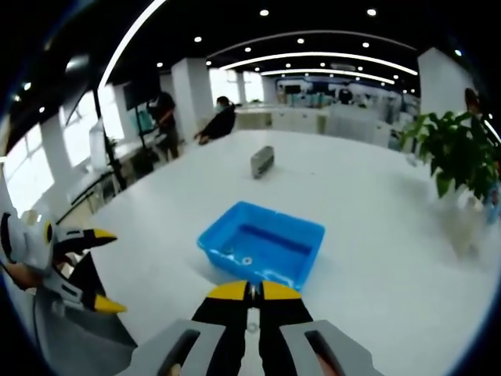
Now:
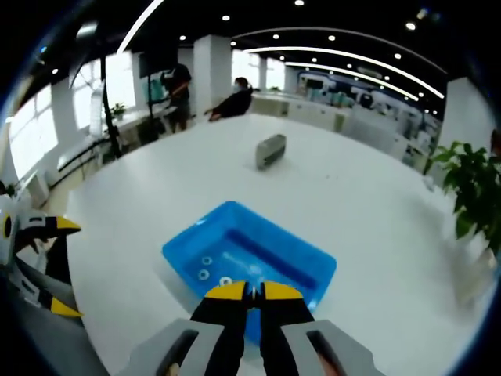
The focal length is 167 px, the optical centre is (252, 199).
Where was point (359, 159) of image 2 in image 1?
[341, 153]
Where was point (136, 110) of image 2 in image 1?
[127, 142]
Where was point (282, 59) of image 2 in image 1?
[257, 70]
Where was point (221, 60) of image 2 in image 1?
[199, 82]
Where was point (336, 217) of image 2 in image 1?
[324, 203]
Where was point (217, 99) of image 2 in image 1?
[202, 121]
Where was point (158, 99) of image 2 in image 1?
[148, 129]
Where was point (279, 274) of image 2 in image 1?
[285, 249]
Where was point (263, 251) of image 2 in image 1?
[271, 235]
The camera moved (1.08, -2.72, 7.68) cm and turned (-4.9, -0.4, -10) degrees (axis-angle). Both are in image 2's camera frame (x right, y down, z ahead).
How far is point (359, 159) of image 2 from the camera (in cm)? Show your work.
In image 1: (341, 153)
Lens distortion: too large to triangulate
Estimated depth ≈ 53.0 cm
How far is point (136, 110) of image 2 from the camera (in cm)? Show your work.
In image 1: (127, 142)
Lens distortion: too large to triangulate
Estimated depth ≈ 255.8 cm
